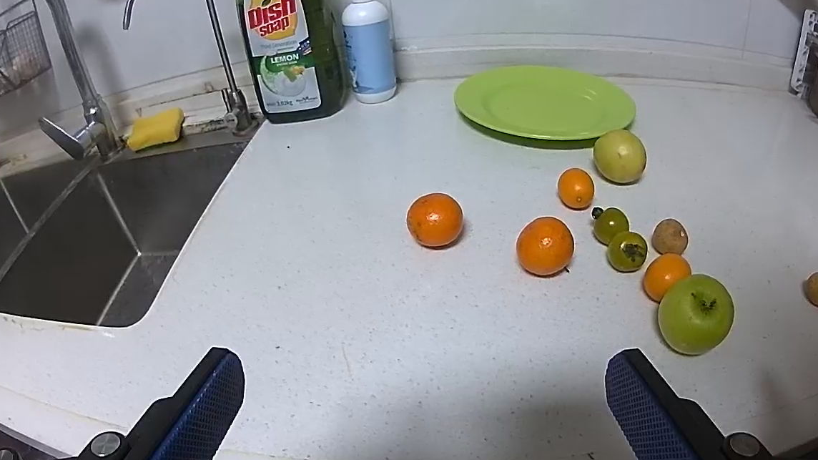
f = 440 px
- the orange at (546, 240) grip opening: 40 mm
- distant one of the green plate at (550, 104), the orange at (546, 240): the green plate
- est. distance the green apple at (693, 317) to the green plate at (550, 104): 368 mm
